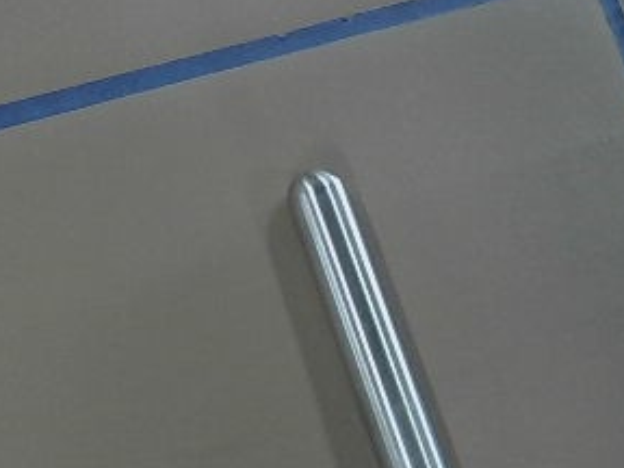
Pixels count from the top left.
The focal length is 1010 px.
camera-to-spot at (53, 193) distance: 394 millimetres.
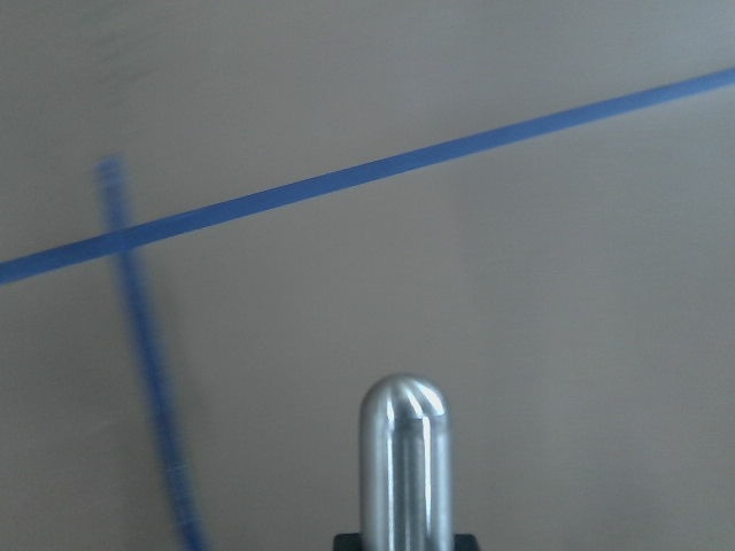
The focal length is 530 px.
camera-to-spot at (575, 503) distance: 302 millimetres.
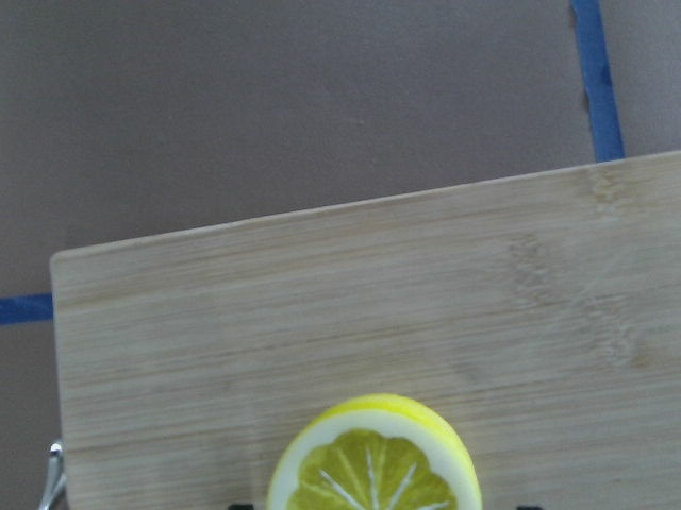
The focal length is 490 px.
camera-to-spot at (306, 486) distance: 134 millimetres.
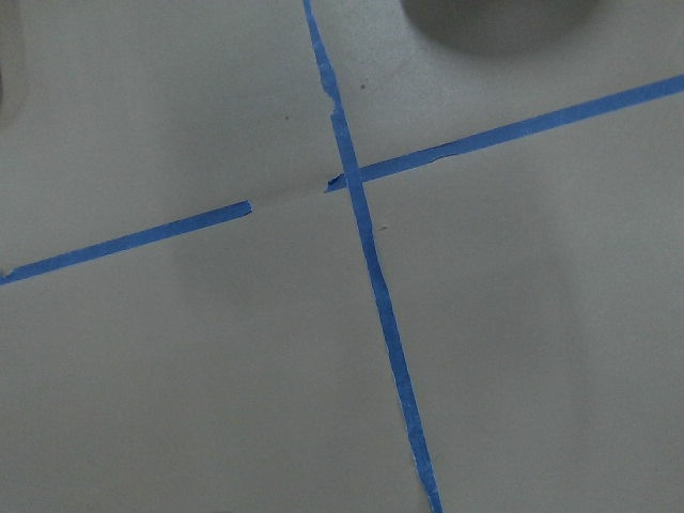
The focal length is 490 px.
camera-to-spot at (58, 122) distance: 362 millimetres.
